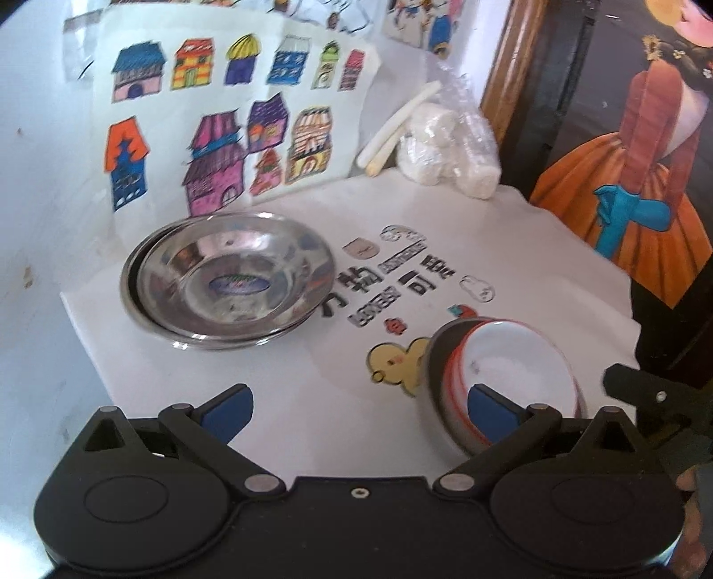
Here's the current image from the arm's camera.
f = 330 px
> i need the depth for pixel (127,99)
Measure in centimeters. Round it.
Looks like 18 cm.
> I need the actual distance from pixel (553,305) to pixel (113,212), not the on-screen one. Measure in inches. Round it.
roughly 19 in
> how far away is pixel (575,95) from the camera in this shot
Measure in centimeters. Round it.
Around 61 cm.
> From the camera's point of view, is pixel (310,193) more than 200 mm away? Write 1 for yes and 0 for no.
1
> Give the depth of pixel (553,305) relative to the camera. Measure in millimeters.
Its depth is about 365 mm.
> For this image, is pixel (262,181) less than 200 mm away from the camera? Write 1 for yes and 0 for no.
0
